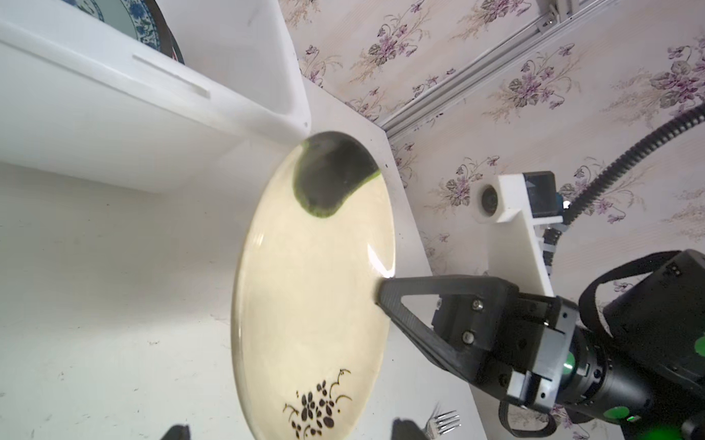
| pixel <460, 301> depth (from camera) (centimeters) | 25.0 |
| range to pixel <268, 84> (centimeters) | 25.3 |
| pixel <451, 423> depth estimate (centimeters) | 55.8 |
